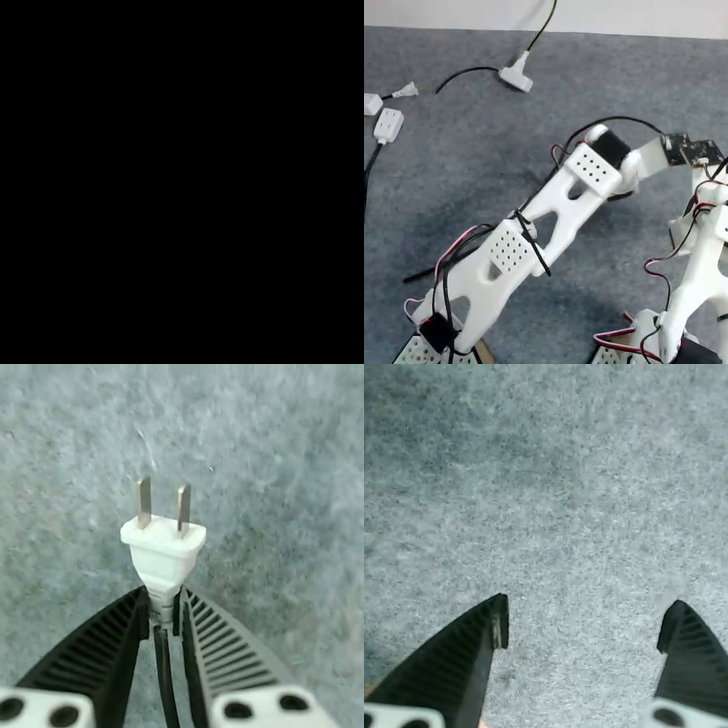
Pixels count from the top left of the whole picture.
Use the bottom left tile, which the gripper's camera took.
Of the spot at column 313, row 636 and the spot at column 195, row 613, the one sitting further away is the spot at column 313, row 636.
Of the spot at column 228, row 663 and the spot at column 145, row 626, the one sitting further away is the spot at column 145, row 626.
Of the spot at column 243, row 618 and the spot at column 291, row 700, the one sitting further away is the spot at column 243, row 618.
The range from the camera to the spot at column 196, row 623 is eleven centimetres.
